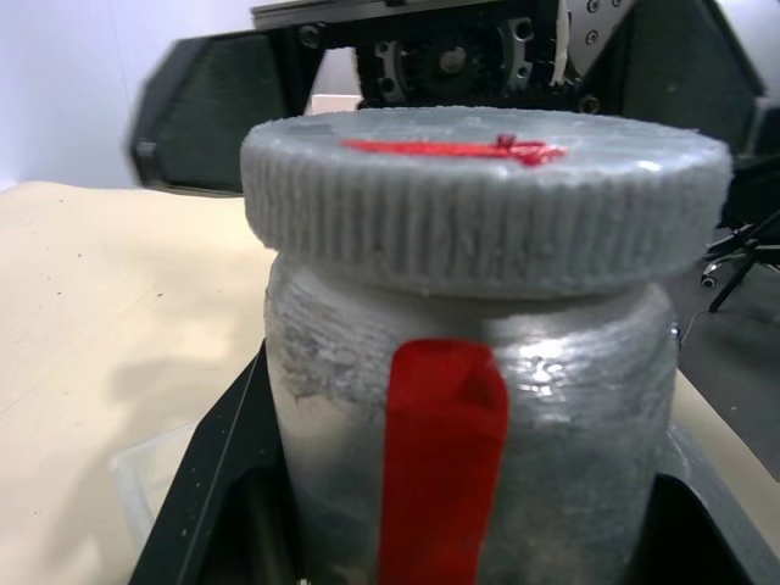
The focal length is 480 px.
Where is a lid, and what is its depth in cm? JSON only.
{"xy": [488, 195], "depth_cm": 5.1}
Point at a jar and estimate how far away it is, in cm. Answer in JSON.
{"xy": [468, 425], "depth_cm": 5.7}
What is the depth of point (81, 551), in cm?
21.3
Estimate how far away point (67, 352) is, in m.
0.36
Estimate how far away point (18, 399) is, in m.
0.31
